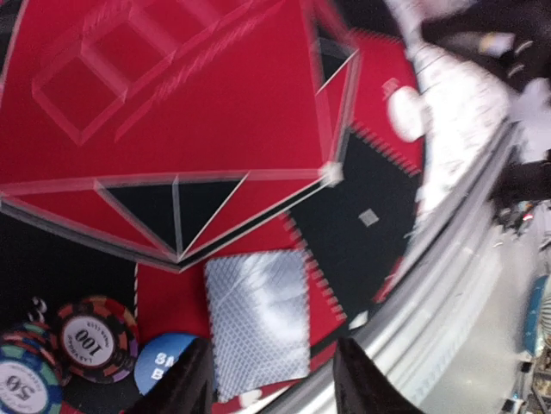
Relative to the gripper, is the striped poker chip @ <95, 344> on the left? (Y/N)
Y
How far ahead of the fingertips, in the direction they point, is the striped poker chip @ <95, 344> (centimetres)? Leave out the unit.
1.0
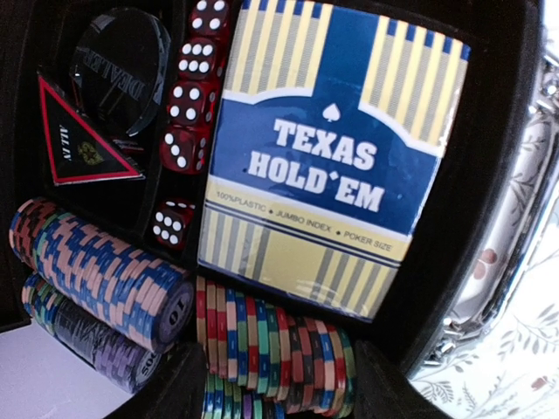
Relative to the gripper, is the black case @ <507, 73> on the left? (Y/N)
N
